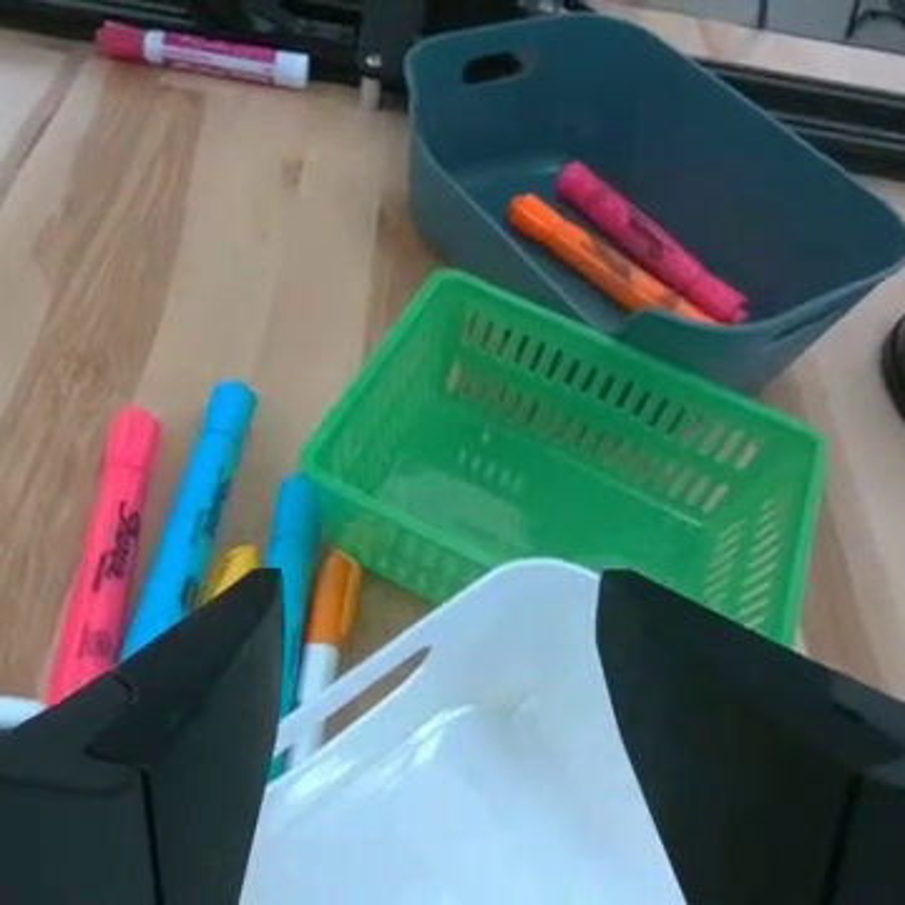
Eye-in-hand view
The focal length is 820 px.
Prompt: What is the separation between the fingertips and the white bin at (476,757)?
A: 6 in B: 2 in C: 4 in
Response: A

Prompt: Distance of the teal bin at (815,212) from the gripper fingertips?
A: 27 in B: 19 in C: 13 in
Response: C

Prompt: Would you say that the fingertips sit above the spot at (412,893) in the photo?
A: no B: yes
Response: B

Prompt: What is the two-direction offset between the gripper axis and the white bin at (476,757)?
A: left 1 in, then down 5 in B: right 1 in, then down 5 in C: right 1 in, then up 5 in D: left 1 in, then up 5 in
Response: B

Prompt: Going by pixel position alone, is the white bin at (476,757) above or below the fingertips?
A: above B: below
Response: B

